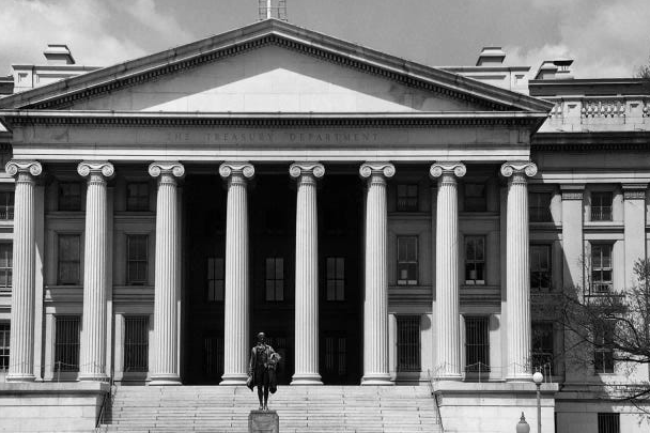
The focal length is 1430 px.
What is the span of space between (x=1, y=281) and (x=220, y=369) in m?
11.4

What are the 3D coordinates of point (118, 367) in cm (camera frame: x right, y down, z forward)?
(-946, 689, 6540)

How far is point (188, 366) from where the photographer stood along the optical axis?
229ft

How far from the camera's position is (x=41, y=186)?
216 feet

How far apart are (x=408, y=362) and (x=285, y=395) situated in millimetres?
8187

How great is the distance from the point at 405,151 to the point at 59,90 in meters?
15.6

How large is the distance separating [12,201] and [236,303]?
44.5 ft

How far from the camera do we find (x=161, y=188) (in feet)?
208

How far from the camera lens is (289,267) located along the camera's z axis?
7105 centimetres

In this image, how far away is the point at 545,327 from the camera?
225 ft

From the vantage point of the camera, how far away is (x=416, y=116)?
63368 millimetres

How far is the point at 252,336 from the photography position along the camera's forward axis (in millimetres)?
69520

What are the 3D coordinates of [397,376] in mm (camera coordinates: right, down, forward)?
(3323, 7388, 66166)

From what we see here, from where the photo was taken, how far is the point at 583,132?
69.0m

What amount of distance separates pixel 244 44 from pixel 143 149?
6465 mm

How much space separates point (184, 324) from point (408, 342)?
1073 cm

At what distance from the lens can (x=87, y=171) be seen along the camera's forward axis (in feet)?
207

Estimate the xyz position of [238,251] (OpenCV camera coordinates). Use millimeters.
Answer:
(-3790, 1554, 63095)
